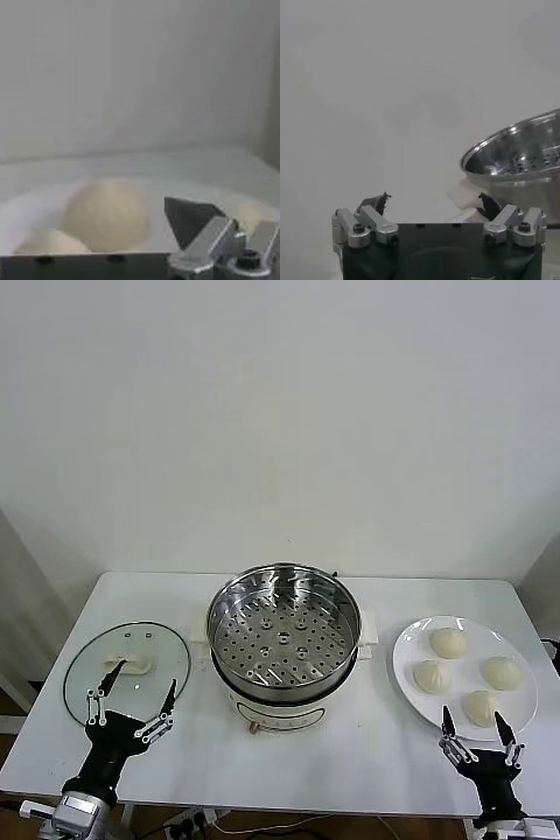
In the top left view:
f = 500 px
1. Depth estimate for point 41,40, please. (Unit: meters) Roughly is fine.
0.65 m
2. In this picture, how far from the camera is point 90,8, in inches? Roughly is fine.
26 in
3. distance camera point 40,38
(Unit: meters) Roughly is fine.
0.65 m
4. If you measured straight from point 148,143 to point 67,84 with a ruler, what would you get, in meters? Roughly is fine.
0.15 m
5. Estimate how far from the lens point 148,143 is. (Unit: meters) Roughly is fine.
0.74 m
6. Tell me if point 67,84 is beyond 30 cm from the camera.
Yes
